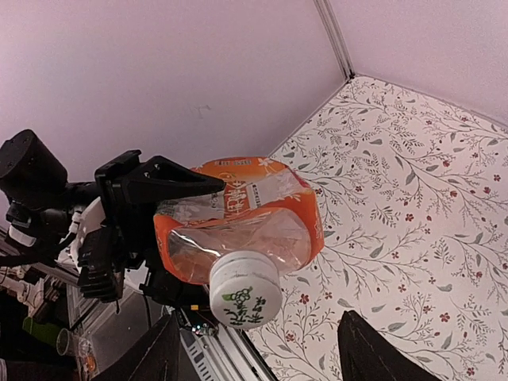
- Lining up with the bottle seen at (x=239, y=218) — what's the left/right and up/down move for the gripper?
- left: 0.010 m; up: 0.005 m
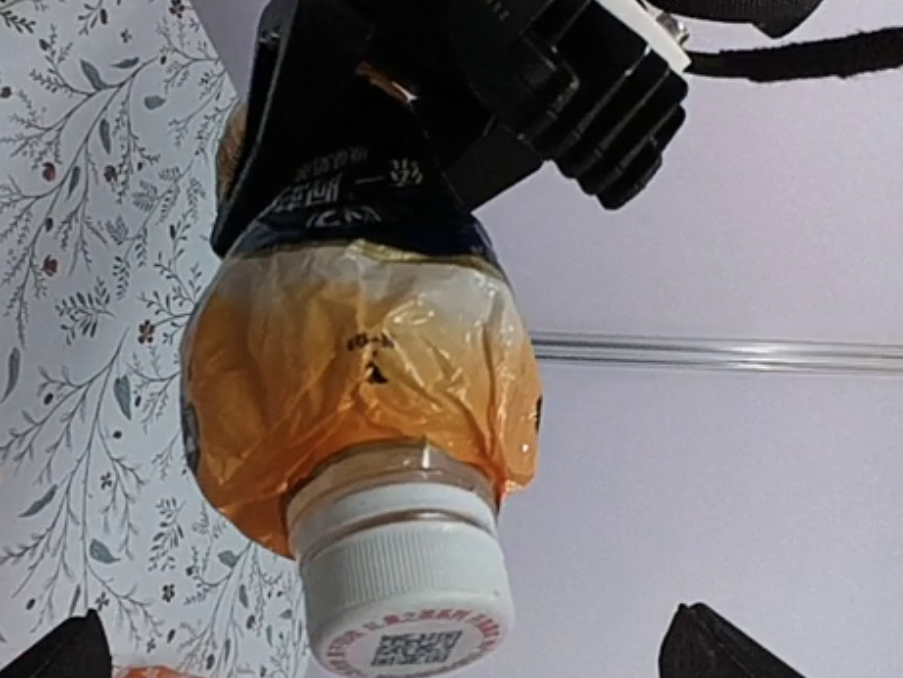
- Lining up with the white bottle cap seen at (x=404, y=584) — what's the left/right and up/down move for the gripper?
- right: 0.002 m; up: 0.024 m
